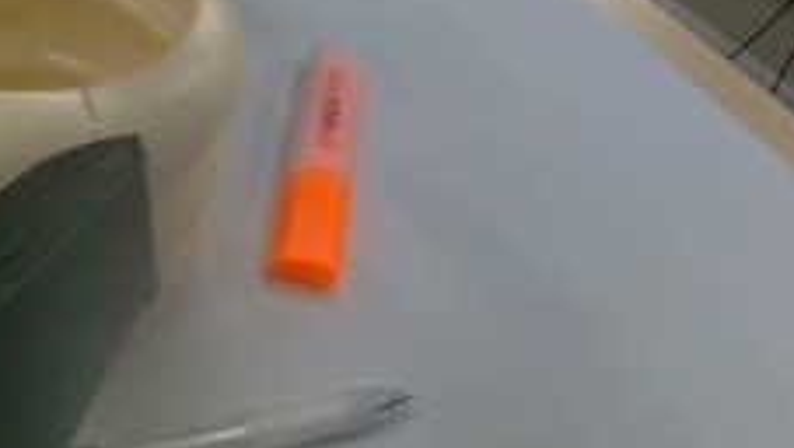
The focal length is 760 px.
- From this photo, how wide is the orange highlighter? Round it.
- 2 centimetres
